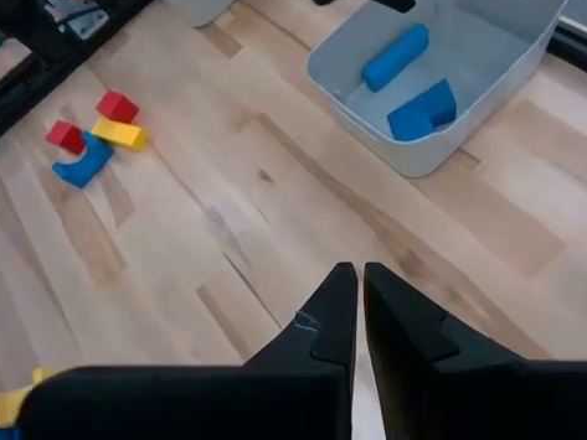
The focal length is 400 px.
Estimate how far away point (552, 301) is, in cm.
30.5
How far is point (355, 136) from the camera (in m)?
0.400
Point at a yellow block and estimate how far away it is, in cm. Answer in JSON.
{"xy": [122, 134], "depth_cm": 47.7}
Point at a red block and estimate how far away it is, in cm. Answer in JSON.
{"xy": [116, 107], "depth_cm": 48.4}
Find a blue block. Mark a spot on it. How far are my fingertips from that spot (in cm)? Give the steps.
Where the fingertips would meet: at (368, 284), depth ≈ 10.9 cm
Blue block: at (402, 51), depth ≈ 39.5 cm
Ahead = object depth - fingertip depth = 39.5 - 10.9 = 28.6 cm
Right of the fingertips ≈ 6.2 cm
Down from the fingertips ≈ -18.0 cm
Distance = sqrt(ahead^2 + right^2 + down^2) = sqrt(28.6^2 + 6.2^2 + (-18.0)^2) = 34.4 cm
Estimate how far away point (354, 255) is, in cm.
36.2
